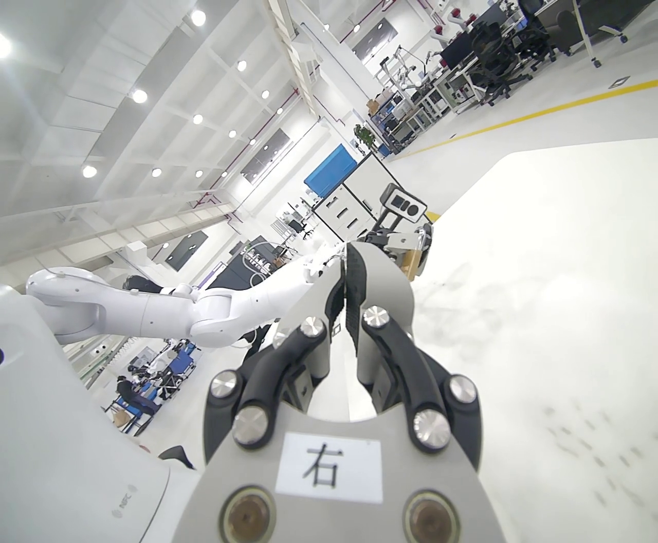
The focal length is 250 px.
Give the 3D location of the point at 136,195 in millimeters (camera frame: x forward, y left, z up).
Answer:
(4178, 3528, 1070)

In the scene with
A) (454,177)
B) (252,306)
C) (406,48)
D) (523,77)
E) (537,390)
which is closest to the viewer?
(537,390)

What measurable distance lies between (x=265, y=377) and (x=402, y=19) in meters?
7.377

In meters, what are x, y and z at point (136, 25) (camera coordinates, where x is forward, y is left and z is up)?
(2.187, 1.999, 2.306)

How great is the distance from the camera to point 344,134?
5.633 meters

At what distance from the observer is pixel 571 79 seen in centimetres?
215.6

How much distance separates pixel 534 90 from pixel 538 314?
372.5cm

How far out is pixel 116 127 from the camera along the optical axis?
290.1cm

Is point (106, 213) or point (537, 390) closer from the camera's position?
point (537, 390)

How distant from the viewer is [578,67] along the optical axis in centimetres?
224.3

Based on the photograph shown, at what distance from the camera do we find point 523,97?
2802mm

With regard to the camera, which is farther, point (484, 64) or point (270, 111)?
point (270, 111)

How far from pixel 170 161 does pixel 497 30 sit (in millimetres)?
5407

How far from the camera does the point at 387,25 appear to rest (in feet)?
16.990

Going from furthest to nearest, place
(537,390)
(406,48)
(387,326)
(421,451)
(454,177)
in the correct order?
(406,48) > (454,177) > (537,390) > (387,326) > (421,451)

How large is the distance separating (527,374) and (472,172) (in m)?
2.632

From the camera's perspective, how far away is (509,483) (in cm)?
17.9

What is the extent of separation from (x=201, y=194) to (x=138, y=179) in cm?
174.1

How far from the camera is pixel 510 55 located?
3246 millimetres

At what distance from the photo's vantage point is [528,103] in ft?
8.400

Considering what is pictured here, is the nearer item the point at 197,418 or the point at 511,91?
the point at 197,418

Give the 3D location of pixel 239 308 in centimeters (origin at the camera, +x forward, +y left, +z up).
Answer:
(48.5, 18.8, -10.5)

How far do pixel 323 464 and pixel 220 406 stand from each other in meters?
0.032
